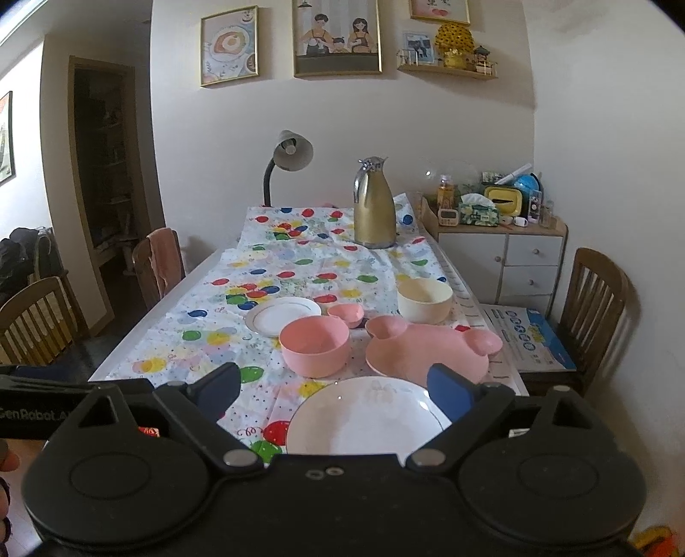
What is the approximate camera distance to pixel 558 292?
117.6 cm

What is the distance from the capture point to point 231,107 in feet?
4.039

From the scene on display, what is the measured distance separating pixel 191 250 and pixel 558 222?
5.870 ft

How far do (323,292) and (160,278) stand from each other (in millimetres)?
981

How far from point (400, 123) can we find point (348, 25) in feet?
1.748

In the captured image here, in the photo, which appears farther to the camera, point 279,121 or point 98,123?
point 98,123

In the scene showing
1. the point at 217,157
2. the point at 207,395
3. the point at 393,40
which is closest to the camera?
the point at 207,395

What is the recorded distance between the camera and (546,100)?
1.020 meters

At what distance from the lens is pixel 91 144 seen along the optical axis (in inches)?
92.20

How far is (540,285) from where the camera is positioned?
118.7 centimetres

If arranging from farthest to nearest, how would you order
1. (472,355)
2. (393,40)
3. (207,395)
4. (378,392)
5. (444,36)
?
1. (393,40)
2. (444,36)
3. (472,355)
4. (378,392)
5. (207,395)

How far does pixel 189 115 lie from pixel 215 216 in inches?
20.86

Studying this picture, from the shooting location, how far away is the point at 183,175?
54.20 inches

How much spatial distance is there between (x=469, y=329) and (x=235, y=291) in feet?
1.856

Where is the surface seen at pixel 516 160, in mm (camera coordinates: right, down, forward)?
(868, -632, 1268)

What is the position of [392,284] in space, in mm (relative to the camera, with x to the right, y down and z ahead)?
(137, -18, 778)

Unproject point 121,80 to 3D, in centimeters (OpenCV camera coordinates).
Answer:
(-208.7, -205.2, 204.1)

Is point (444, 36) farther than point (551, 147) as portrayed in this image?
No

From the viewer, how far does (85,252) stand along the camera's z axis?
1.862m

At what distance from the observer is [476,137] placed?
124.2cm

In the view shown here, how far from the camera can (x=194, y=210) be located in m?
1.455

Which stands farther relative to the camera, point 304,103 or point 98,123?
point 98,123

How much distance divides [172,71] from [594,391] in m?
2.313
